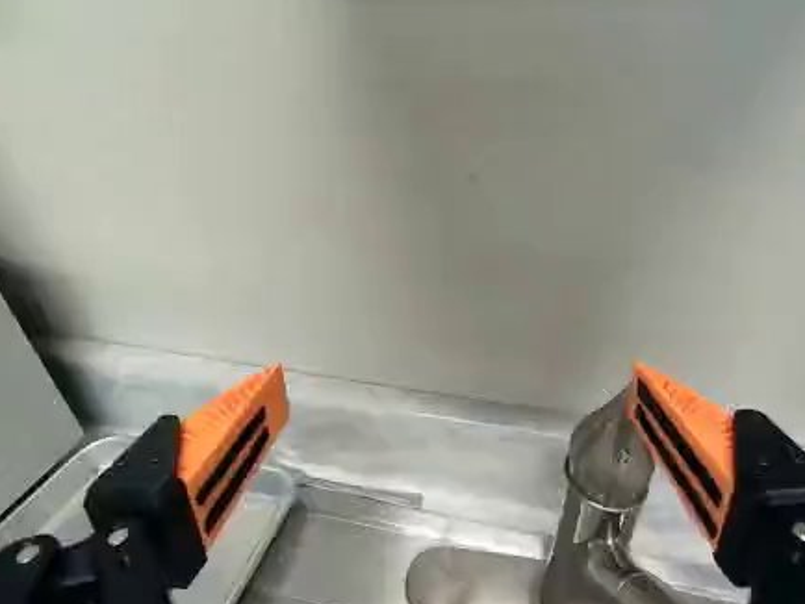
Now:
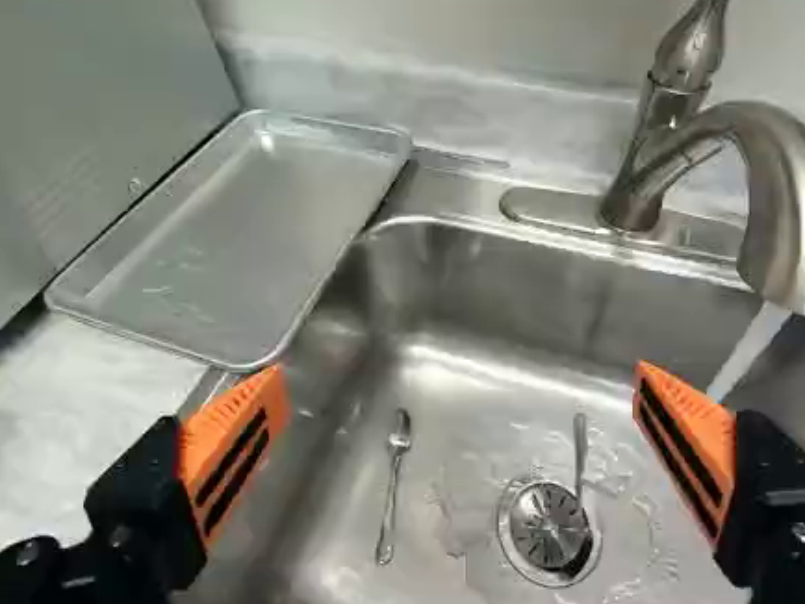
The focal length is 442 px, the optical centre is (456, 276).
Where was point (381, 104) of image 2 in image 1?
hidden
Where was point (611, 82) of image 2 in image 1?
[540, 409]
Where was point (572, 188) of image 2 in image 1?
[501, 542]
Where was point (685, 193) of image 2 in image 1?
[646, 540]
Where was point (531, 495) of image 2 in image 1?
out of view
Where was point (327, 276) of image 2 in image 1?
out of view
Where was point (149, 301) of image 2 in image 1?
out of view
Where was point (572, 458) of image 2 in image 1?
out of view
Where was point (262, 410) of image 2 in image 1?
on the gripper
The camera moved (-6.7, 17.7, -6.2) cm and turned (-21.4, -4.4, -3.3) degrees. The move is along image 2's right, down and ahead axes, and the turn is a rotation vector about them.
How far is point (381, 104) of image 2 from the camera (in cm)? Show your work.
Match in image 1: hidden, so can't triangulate
Depth ≈ 53.5 cm
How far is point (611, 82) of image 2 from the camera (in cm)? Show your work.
Match in image 1: (540, 409)
Lens distortion: small
Without the rotation = (540, 409) rotated by (21.4, 4.4, 3.3) degrees = (569, 246)
Shift in y = 246 - 82 = 164 px
Pixels from centre = 246 - 276 = -30 px
Depth = (focal length * move down - pixels from centre * move ahead) / shift = (442 * 17.7 - (-30) * (-6.2)) / 164 = (7823.4 - 186) / 164 = 7637.4 / 164 = 46.6 cm
